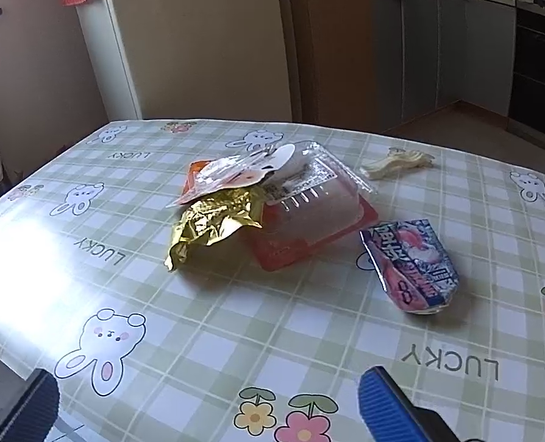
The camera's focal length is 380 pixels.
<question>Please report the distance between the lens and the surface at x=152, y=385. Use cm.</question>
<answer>28</answer>
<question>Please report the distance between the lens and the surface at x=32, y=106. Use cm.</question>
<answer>116</answer>
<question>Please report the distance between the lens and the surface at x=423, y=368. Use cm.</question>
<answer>28</answer>
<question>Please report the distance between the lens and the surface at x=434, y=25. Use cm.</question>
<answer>156</answer>
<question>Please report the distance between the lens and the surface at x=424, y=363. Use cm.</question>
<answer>28</answer>
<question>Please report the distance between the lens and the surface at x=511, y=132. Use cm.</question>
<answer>186</answer>
